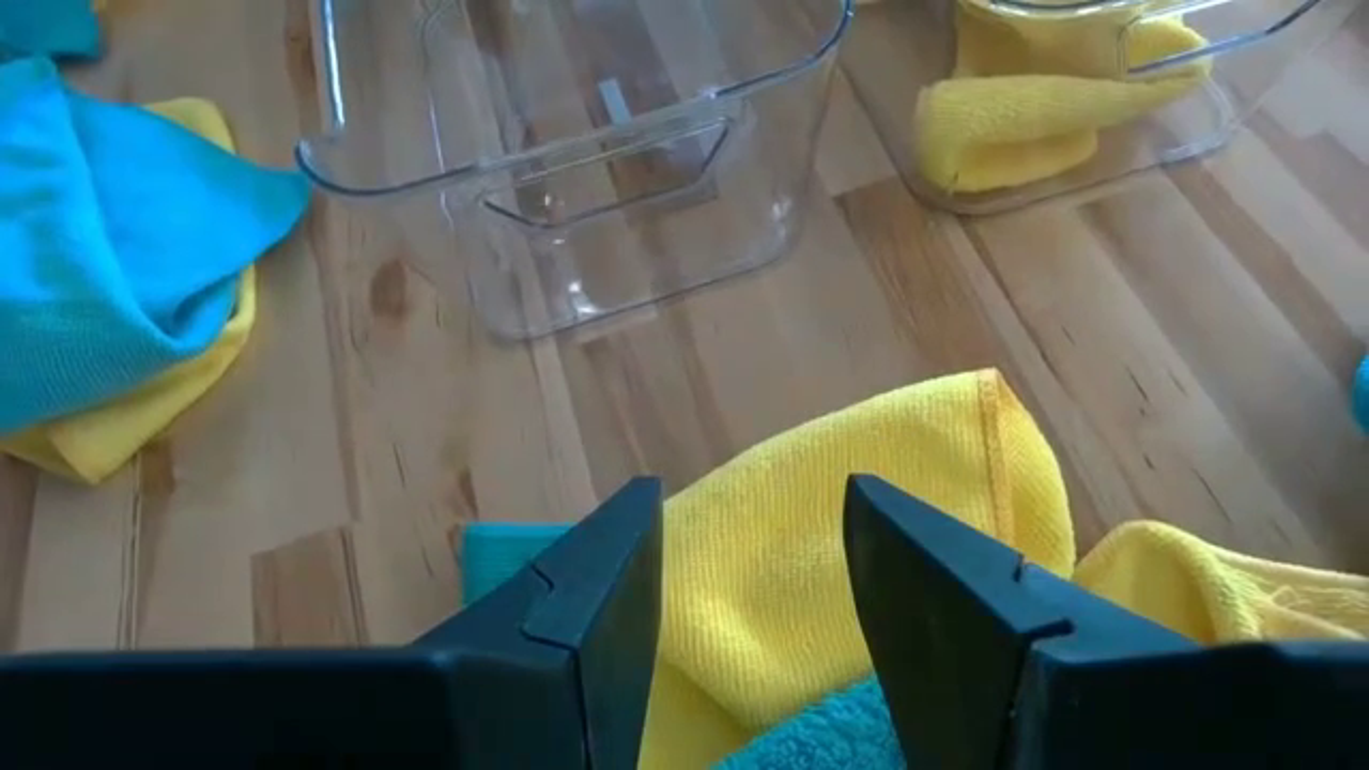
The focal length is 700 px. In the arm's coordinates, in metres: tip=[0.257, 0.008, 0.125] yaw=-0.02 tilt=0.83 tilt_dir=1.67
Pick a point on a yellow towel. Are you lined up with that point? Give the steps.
Yellow towel: at (796, 540)
Going straight down, the gripper lands at: (776, 609)
Offset right in the image ≈ 0.007 m
Offset up in the image ≈ 0.018 m
Image right, in the arm's axes = (cos(yaw), sin(yaw)) = (cos(-0.02), sin(-0.02)) = (1.000, -0.020)
Image up, in the arm's axes = (-sin(yaw), cos(yaw)) = (0.020, 1.000)
Move = offset right × image right + offset up × image up = 0.007 × (1.000, -0.020) + 0.018 × (0.020, 1.000) = (0.007, 0.018) m
New position = tip + move = (0.257, 0.008) + (0.007, 0.018) = (0.264, 0.026) m
Length of the move = √(0.007² + 0.018²) = 0.019 m
Lined up (within 0.02 m)? 0.019 < 0.02, so yes
